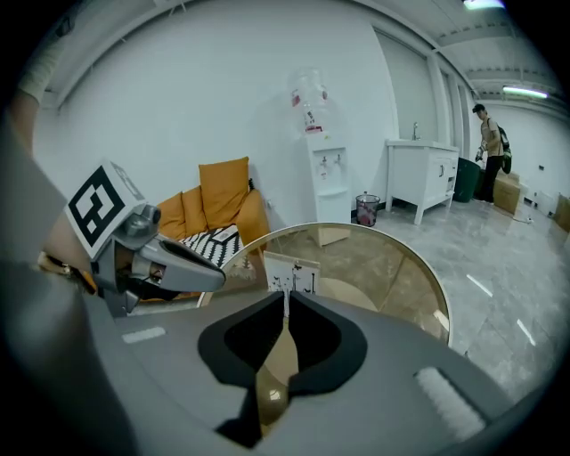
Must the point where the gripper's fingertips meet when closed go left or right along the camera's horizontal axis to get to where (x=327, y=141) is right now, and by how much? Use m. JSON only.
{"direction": "right", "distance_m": 0.260}

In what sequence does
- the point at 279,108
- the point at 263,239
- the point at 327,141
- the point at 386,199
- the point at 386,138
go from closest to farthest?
1. the point at 263,239
2. the point at 327,141
3. the point at 279,108
4. the point at 386,138
5. the point at 386,199

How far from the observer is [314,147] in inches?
28.61

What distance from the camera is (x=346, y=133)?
0.96 metres

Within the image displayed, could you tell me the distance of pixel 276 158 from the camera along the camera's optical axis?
97.0 cm

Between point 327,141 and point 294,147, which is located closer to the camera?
point 327,141

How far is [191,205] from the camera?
846mm

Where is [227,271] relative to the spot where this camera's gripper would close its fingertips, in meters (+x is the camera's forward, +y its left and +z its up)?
(0.293, 0.180, -0.090)

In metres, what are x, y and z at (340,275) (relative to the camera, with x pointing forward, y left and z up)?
(0.513, -0.226, -0.202)

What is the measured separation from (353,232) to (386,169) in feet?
4.07

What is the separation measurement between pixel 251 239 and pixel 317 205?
21.32 inches

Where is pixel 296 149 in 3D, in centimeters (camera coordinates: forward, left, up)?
(90.9, -7.6, 57.1)

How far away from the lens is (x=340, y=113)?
882mm

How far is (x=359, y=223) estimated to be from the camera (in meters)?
1.22

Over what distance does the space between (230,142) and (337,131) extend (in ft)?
2.50

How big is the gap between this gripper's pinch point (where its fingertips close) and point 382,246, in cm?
42.4

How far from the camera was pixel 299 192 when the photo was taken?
1.12 meters

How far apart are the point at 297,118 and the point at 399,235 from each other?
122.0 centimetres

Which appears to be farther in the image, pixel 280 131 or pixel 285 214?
pixel 285 214

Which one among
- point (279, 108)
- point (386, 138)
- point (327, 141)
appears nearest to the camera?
point (327, 141)

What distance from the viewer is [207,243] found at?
68.4cm

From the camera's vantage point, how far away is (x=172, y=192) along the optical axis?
898 millimetres

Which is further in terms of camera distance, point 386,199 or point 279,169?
point 386,199

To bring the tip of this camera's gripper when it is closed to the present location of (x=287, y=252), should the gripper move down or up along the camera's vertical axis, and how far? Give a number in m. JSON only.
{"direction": "down", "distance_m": 0.055}

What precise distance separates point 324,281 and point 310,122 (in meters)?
0.86

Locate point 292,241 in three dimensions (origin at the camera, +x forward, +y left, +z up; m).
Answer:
(0.549, -0.028, -0.063)

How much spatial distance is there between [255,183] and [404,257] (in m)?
1.02
